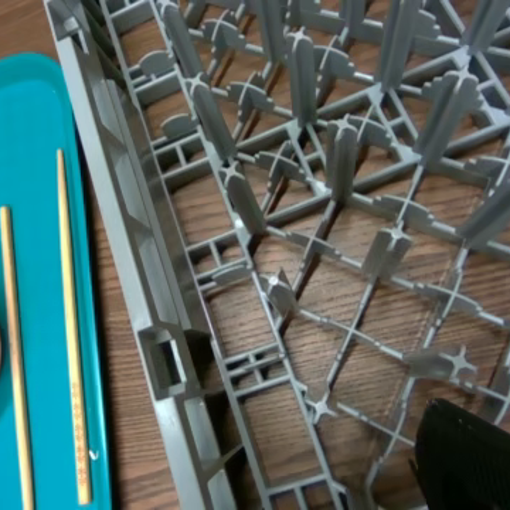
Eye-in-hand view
the chopsticks at (68, 296) distance (gripper tips) ... 228 mm
